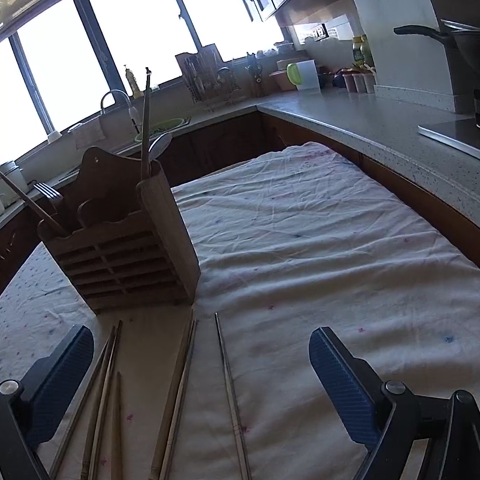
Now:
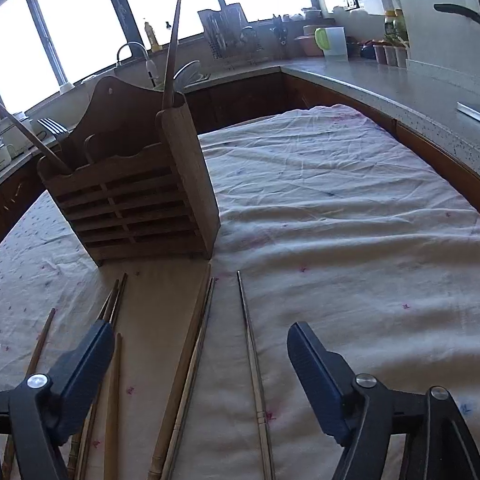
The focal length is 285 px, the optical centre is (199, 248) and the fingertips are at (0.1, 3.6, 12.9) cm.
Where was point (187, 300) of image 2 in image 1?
[174, 340]
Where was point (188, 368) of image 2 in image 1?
[176, 395]
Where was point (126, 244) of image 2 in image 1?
[119, 295]
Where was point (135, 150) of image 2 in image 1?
[121, 216]
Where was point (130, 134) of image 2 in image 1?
[116, 200]
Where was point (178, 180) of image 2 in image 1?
[158, 241]
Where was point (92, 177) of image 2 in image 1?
[86, 239]
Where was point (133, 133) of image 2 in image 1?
[118, 199]
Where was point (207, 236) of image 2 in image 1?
[189, 285]
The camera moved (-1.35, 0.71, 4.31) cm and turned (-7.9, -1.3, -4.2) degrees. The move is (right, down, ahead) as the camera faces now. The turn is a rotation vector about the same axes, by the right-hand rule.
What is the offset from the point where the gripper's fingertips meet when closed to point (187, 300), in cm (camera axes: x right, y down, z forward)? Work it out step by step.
Same point in image 1: (174, 340)
Lens distortion: too large to triangulate
Estimated depth ≈ 23.4 cm
Right of the camera = (x − centre x) × depth / focal length = (187 − 199) × 23.4 / 285 = -1.0 cm
Down from the camera = (y − centre y) × depth / focal length = (300 − 248) × 23.4 / 285 = 4.3 cm
Offset = (right, down, depth) − fingertips = (-1.0, 4.3, 23.4) − (0.1, 3.6, 12.9) = (-1.1, 0.7, 10.5) cm
Is that point where the fingertips would close? no
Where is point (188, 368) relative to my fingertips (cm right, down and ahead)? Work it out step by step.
Same point in image 1: (176, 395)
Lens distortion: too large to triangulate
Estimated depth ≈ 18.1 cm
Right of the camera ≈ -0.7 cm
Down from the camera ≈ 8.1 cm
Offset = (right, down, depth) − fingertips = (-0.7, 8.1, 18.1) − (0.1, 3.6, 12.9) = (-0.8, 4.5, 5.2) cm
Is that point where the fingertips would close? no
